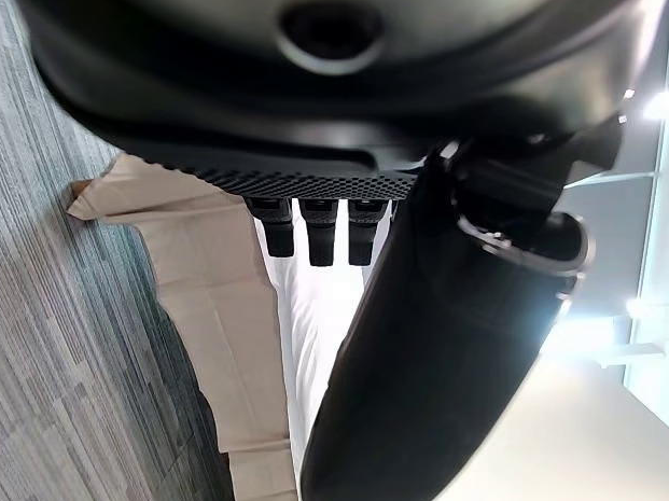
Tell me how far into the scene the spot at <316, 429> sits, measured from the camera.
0.082 m.
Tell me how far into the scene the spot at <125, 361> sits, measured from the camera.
0.902 m.
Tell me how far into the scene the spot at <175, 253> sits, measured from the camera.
0.823 m.
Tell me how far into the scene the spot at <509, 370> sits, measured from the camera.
0.061 m.
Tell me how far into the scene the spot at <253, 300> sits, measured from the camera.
0.843 m.
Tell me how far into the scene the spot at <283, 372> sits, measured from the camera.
0.893 m.
